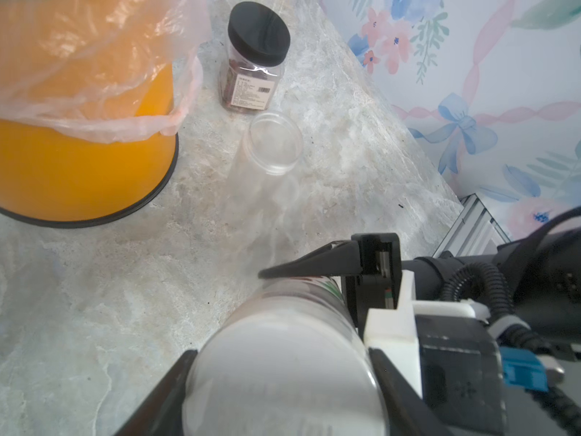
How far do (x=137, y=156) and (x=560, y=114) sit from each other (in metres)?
0.691

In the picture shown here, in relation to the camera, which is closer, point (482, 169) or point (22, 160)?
point (22, 160)

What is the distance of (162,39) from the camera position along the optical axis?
0.536ft

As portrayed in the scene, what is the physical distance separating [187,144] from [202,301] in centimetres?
21.4

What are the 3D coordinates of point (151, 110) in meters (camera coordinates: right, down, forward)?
(-0.112, -0.081, 0.193)

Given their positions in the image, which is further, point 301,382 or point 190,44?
point 190,44

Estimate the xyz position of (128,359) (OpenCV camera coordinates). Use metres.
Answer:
(-0.180, 0.146, 0.261)

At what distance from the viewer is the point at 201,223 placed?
33.6 centimetres

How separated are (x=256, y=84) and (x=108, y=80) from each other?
25.0 centimetres

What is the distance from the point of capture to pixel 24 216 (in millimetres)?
254

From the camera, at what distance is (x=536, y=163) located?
51.9 cm

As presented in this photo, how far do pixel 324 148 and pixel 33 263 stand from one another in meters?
0.437

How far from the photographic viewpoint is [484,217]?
60.4 cm

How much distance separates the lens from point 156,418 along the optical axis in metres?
0.061

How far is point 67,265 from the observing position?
26.3cm

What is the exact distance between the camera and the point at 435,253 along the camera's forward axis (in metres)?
0.501

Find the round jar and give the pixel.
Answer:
[297, 302]

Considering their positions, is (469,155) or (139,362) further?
(469,155)
